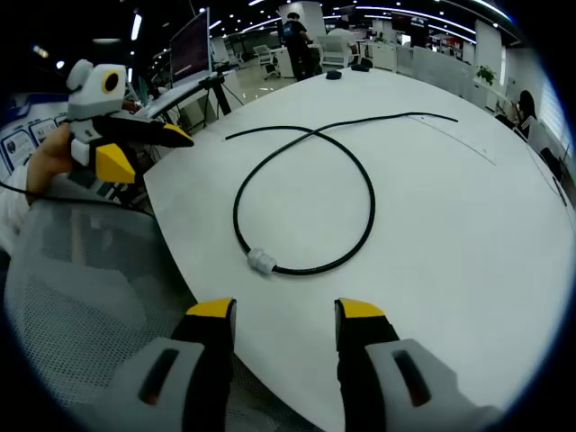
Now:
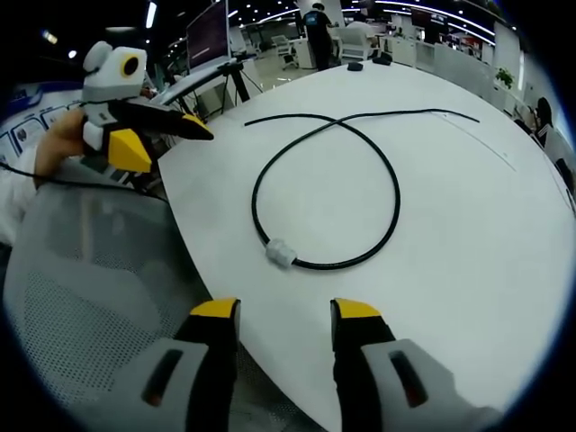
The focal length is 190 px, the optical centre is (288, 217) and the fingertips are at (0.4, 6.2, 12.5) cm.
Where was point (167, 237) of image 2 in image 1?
[154, 250]
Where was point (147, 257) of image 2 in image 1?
[135, 271]
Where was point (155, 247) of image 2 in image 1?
[142, 261]
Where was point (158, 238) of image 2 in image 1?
[146, 252]
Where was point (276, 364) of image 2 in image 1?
[266, 367]
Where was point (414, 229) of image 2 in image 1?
[391, 231]
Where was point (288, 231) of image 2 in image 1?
[268, 240]
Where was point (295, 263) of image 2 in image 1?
[275, 270]
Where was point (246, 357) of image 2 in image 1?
[236, 362]
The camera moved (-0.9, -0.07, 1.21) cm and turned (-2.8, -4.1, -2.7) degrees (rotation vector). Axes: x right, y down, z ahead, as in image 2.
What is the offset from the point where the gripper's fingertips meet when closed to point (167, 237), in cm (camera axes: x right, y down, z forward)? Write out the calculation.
In image 1: (154, 250)
Lens distortion: too large to triangulate
Depth ≈ 25.4 cm
Right of the camera ≈ -18.8 cm
Down from the camera ≈ 3.0 cm
Offset = (right, down, depth) - fingertips = (-18.8, 3.0, 25.4) - (0.4, 6.2, 12.5) = (-19.2, -3.2, 12.9) cm
Would closing now pinch that exact spot? no
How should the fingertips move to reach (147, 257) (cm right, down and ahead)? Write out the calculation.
In image 1: (135, 271)
Lens distortion: too large to triangulate
Depth ≈ 19.3 cm
Right of the camera ≈ -18.3 cm
Down from the camera ≈ 5.2 cm
Offset = (right, down, depth) - fingertips = (-18.3, 5.2, 19.3) - (0.4, 6.2, 12.5) = (-18.7, -1.0, 6.8) cm
Would closing now pinch that exact spot? no
